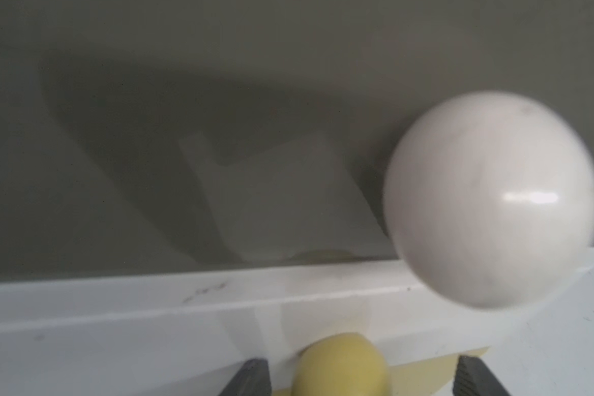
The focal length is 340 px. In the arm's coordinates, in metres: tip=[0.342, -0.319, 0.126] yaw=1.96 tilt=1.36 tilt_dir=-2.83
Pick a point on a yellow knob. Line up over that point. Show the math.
Yellow knob: pixel (341, 394)
Where the gripper would land: (346, 366)
Gap right in the picture ~ 0.000 m
Gap up in the picture ~ -0.005 m
Picture right, in the arm's axes = (cos(yaw), sin(yaw)) = (cos(1.96), sin(1.96)) = (-0.379, 0.925)
Picture up, in the arm's axes = (-sin(yaw), cos(yaw)) = (-0.925, -0.379)
Move = gap right * picture right + gap up * picture up = 0.000 * (-0.379, 0.925) + (-0.005) * (-0.925, -0.379) = (0.005, 0.002) m
Goal = tip + move = (0.342, -0.319) + (0.005, 0.002) = (0.347, -0.317) m
Length of the move = sqrt(0.005**2 + 0.002**2) = 0.005 m
Lined up already (within 0.02 m)? 0.005 < 0.02, so yes
